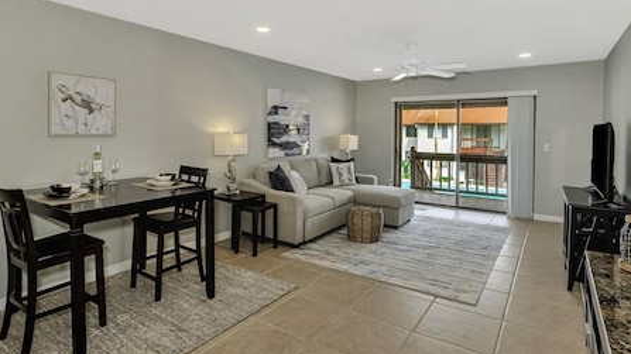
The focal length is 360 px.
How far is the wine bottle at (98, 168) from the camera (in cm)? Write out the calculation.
Opposite edges: (98, 143), (97, 187)
Physical size ≈ 39.1 cm
Size in the image = √((98 - 97)² + (187 - 143)²) = 44 px
Depth = focal length × physical size / size in the image = 360 × 39.1 / 44 = 319.9 cm
